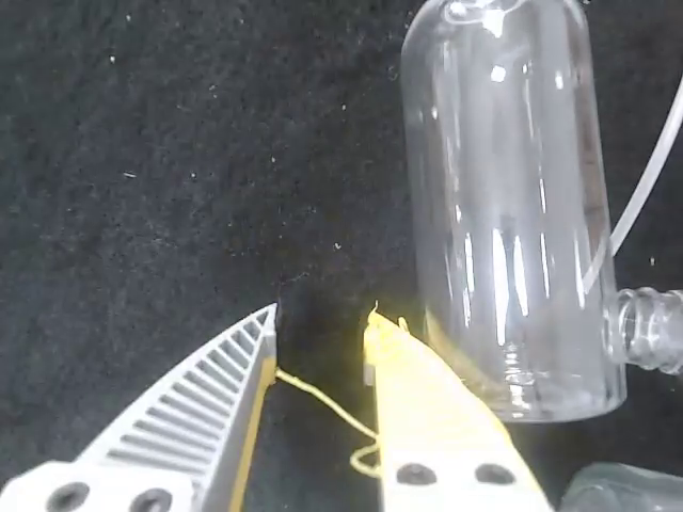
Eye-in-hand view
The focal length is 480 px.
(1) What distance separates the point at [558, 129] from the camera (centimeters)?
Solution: Roughly 13.9 centimeters from the viewpoint.
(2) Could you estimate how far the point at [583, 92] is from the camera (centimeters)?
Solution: It's about 14.2 centimeters away.
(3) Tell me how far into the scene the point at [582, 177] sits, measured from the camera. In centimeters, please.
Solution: Close to 13.8 centimeters.
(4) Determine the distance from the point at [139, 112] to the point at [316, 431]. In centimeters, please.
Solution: I'd say 11.6 centimeters.
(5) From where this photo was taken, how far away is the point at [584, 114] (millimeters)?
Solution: It's 141 millimeters away.
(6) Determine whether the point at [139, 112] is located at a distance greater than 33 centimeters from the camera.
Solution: No
